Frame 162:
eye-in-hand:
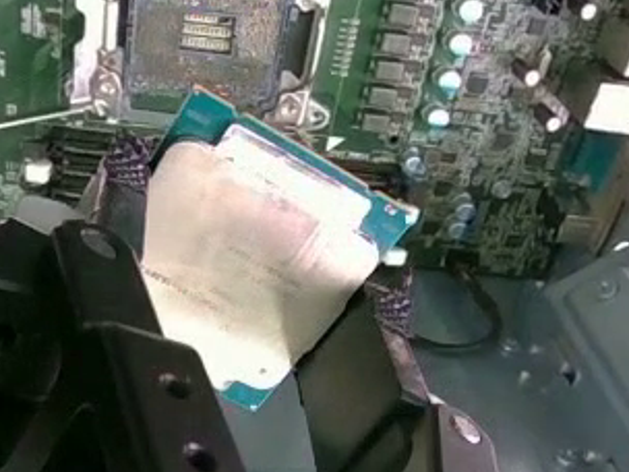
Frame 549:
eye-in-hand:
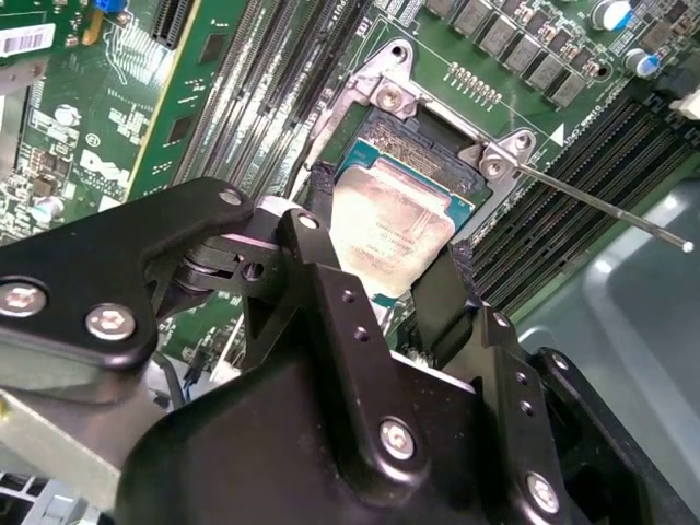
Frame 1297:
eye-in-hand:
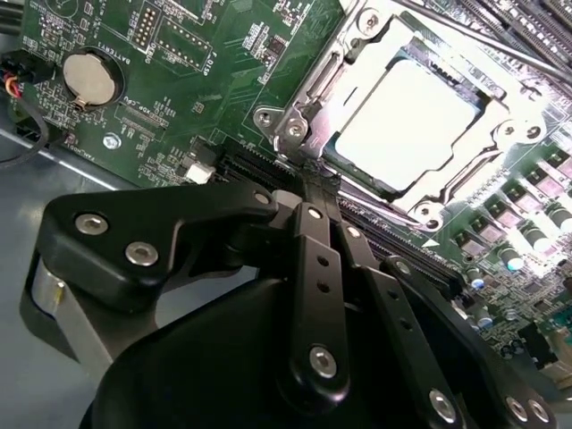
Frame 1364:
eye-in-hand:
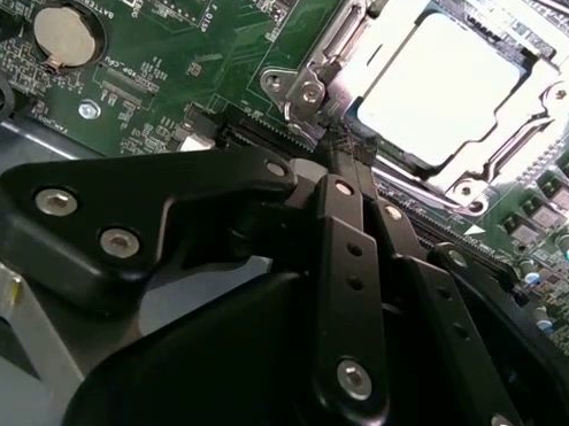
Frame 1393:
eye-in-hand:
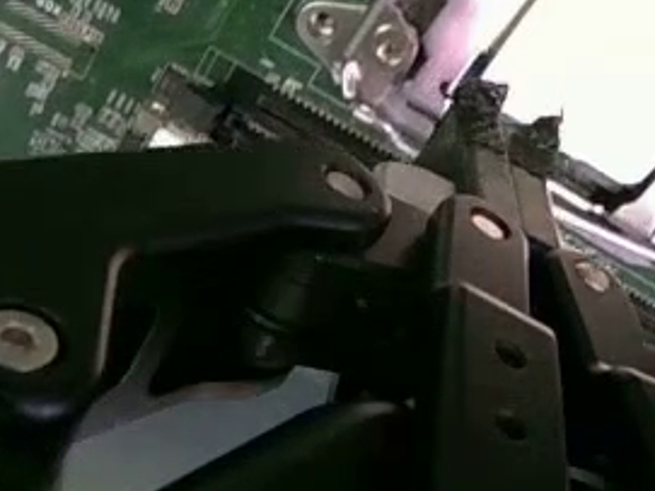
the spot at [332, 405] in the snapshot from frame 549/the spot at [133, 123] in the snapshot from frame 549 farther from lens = The spot at [133, 123] in the snapshot from frame 549.
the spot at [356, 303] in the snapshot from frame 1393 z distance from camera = 11.3 centimetres.
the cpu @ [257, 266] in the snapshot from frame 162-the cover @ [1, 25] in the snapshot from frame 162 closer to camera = The cpu.
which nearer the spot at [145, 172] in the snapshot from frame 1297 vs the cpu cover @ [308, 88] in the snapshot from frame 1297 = The cpu cover @ [308, 88] in the snapshot from frame 1297.
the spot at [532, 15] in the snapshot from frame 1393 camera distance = 16.3 centimetres.
